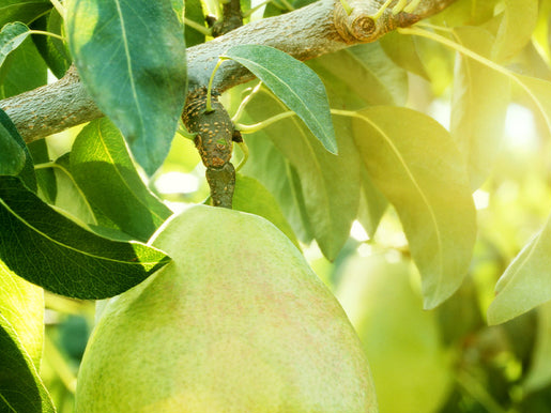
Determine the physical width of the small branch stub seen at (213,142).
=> Best guess: 1.2 centimeters.
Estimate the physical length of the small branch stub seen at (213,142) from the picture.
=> Estimated 3.3 centimeters.
